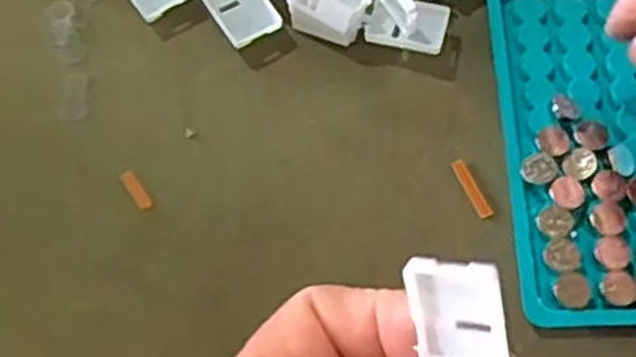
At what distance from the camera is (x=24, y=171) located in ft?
0.90

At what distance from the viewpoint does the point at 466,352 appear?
0.18 metres

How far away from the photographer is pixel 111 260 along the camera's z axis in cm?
26.4

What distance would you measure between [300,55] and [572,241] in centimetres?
11.4

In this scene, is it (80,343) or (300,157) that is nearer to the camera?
(80,343)

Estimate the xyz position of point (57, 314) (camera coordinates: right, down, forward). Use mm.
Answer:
(-82, 43, 258)

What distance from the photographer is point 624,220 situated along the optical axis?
0.27 m

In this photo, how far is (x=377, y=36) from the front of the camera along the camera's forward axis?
28.7 centimetres

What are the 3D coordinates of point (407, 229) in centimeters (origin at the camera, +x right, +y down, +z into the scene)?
(3.0, 1.7, 27.5)

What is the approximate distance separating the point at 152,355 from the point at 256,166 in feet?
0.23

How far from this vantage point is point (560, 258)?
262 millimetres

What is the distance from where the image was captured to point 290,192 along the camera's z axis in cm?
28.0

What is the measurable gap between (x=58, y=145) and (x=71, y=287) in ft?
0.16

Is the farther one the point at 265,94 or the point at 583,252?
the point at 265,94

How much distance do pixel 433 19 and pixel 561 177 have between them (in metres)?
0.07

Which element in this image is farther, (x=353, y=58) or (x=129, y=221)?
(x=353, y=58)

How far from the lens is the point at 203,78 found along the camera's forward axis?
0.29 m

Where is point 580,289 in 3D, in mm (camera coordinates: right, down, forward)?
(83, 35, 258)

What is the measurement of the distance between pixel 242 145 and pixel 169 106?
2.9 centimetres

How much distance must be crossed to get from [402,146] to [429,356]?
11.5 centimetres

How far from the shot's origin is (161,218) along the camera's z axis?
0.885 feet
